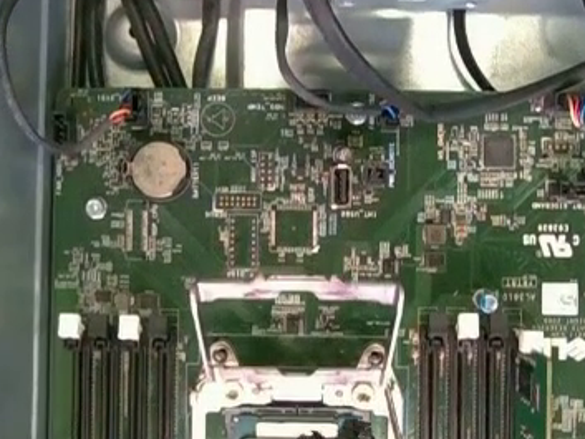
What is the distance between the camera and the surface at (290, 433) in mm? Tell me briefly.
Approximately 235 millimeters.
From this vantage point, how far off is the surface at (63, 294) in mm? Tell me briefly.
242 millimeters, roughly.
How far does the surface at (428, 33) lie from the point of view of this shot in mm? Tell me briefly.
About 252 millimeters from the camera.
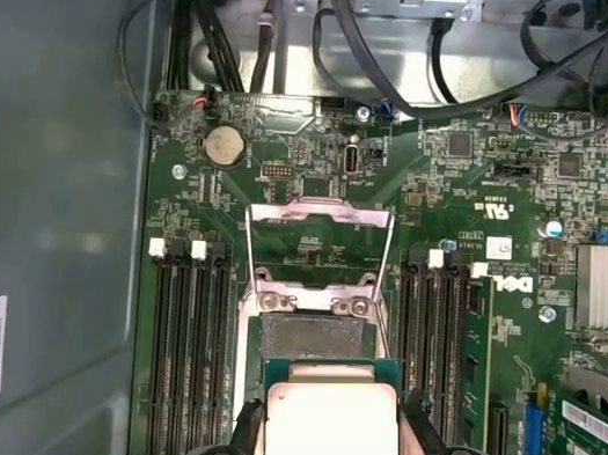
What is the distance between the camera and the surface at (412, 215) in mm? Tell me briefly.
Approximately 239 millimeters.
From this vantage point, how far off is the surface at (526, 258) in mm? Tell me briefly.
237 millimeters, roughly.
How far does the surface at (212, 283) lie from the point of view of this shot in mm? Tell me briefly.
About 235 millimeters from the camera.
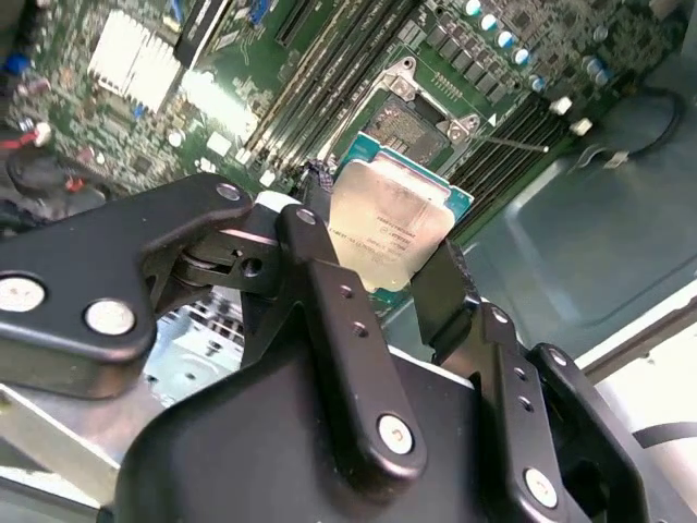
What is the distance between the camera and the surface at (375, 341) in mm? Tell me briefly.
Approximately 81 millimeters.
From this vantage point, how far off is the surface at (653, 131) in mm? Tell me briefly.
235 millimeters, roughly.
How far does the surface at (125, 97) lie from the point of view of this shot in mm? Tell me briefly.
About 272 millimeters from the camera.
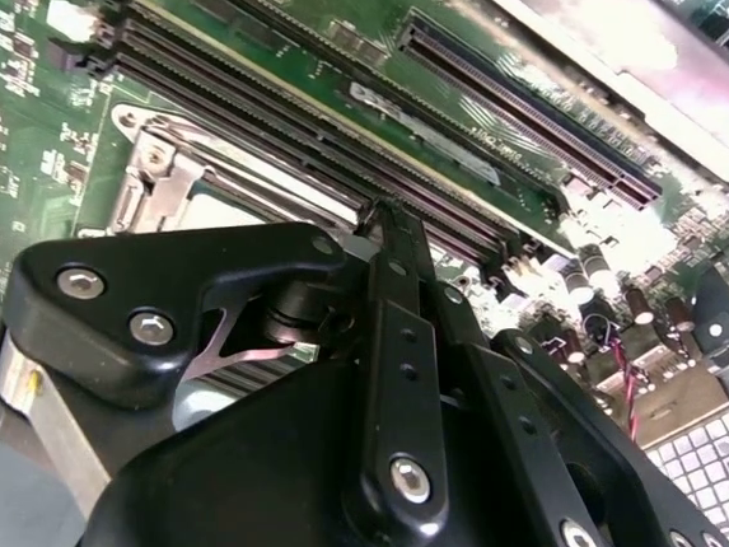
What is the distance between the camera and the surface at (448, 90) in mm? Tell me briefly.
Approximately 143 millimeters.
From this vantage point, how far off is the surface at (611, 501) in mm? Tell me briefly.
92 millimeters, roughly.
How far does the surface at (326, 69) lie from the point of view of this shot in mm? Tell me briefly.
About 129 millimeters from the camera.
